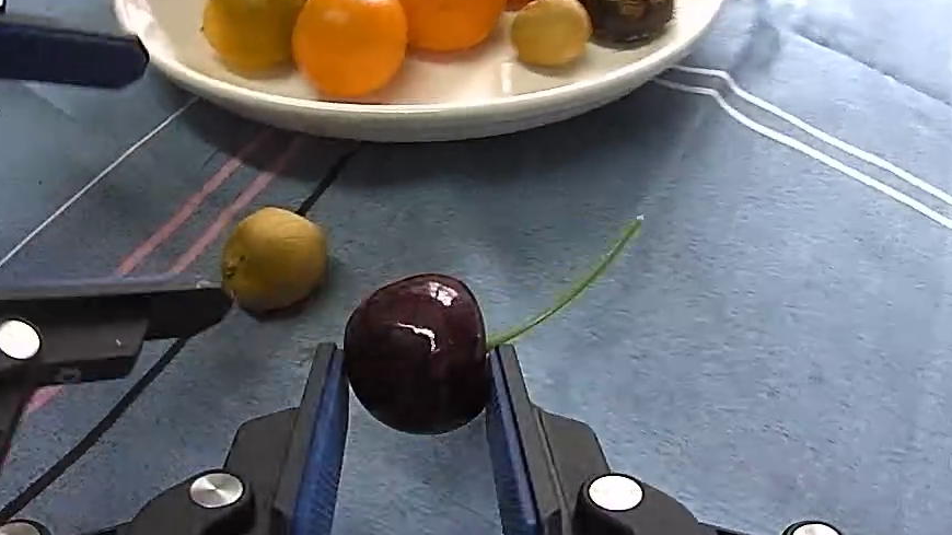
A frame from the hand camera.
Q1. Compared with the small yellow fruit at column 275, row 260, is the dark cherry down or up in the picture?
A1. down

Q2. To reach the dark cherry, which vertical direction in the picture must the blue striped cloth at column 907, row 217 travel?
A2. down

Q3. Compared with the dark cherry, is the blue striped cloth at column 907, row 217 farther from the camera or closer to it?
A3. farther

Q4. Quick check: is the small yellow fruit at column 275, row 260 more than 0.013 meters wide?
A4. yep

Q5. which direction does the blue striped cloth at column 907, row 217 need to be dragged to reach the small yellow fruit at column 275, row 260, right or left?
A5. left

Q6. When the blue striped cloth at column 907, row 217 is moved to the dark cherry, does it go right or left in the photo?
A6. left

